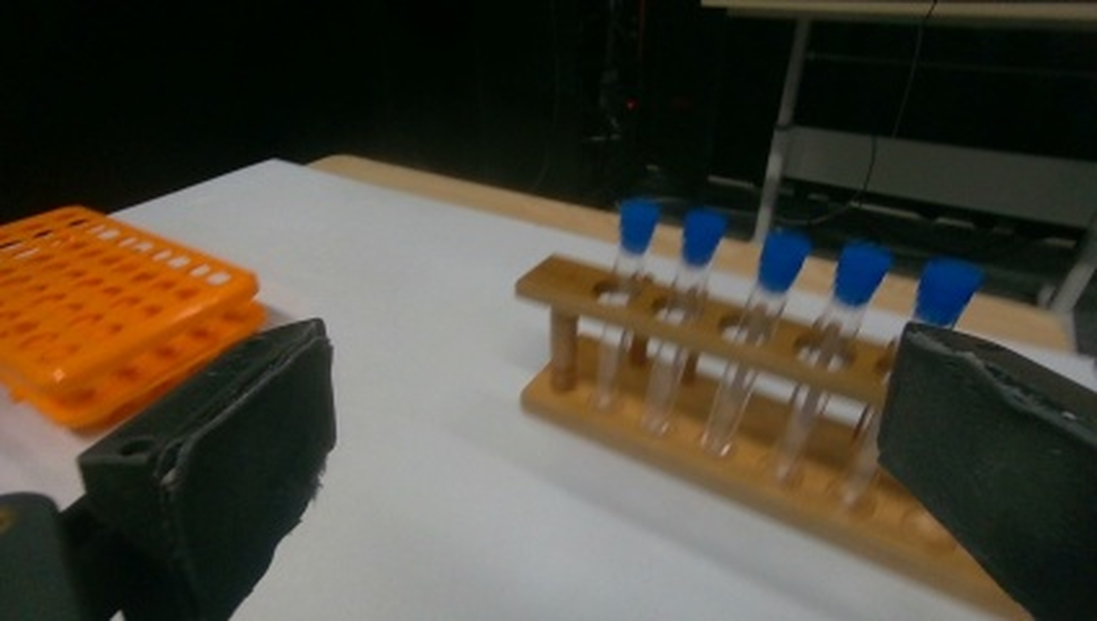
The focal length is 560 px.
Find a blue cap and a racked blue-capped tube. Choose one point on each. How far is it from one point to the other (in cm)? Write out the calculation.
Blue cap: at (865, 260), depth ≈ 20.1 cm
Racked blue-capped tube: at (787, 249), depth ≈ 20.6 cm
Gap in the image plane ≈ 2.6 cm
Depth gap = 20.6 - 20.1 = 0.5 cm
Distance = sqrt(gap in the image plane^2 + depth gap^2) = sqrt(2.6^2 + 0.5^2) = 2.6 cm
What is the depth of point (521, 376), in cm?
34.3
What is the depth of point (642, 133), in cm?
212.7
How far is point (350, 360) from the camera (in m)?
0.36
